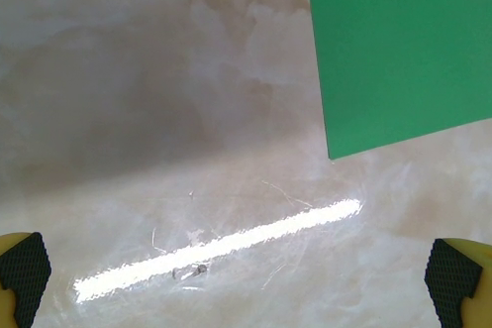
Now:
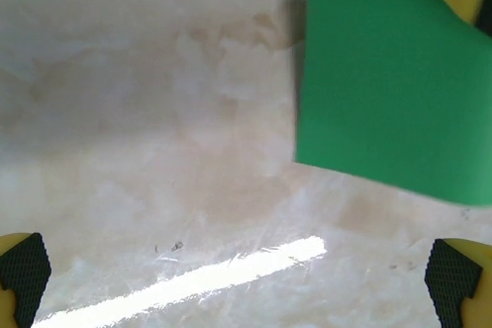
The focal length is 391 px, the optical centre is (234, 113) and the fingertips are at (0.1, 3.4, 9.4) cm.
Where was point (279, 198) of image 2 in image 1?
[325, 205]
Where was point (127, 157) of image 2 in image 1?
[132, 167]
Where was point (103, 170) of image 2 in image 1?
[103, 188]
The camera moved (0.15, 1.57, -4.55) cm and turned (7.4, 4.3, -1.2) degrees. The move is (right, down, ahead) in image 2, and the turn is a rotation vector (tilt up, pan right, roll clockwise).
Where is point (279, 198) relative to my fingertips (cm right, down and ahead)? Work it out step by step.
Same point in image 1: (325, 205)
Lens distortion: small
Corrected for the turn = (325, 205) rotated by (-7.4, -4.3, 1.2) degrees = (295, 260)
Shift in y = 260 - 198 = 62 px
Pixels from centre = 260 - 113 = 147 px
Depth = (focal length * move down - pixels from centre * move ahead) / shift = (391 * 1.57 - 147 * (-4.55)) / 62 = (613.87 - (-668.85)) / 62 = 1282.72 / 62 = 20.7 cm
Right of the camera = (x - centre x) * depth / focal length = (279 - 234) * 20.7 / 391 = 2.4 cm
Down from the camera = (y - centre y) * depth / focal length = (198 - 113) * 20.7 / 391 = 4.5 cm
Offset = (right, down, depth) - fingertips = (2.4, 4.5, 20.7) - (0.1, 3.4, 9.4) = (2.3, 1.1, 11.3) cm
Between the fingers? no
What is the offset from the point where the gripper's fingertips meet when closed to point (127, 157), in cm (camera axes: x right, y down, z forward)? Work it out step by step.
Same point in image 1: (132, 167)
Lens distortion: small
Corrected for the turn = (132, 167) rotated by (-7.4, -4.3, 1.2) degrees = (95, 219)
Shift in y = 219 - 157 = 62 px
Pixels from centre = 219 - 113 = 106 px
Depth = (focal length * move down - pixels from centre * move ahead) / shift = (391 * 1.57 - 106 * (-4.55)) / 62 = (613.87 - (-482.3)) / 62 = 1096.17 / 62 = 17.7 cm
Right of the camera = (x - centre x) * depth / focal length = (127 - 234) * 17.7 / 391 = -4.8 cm
Down from the camera = (y - centre y) * depth / focal length = (157 - 113) * 17.7 / 391 = 2.0 cm
Offset = (right, down, depth) - fingertips = (-4.8, 2.0, 17.7) - (0.1, 3.4, 9.4) = (-4.9, -1.4, 8.3) cm
Between the fingers? no
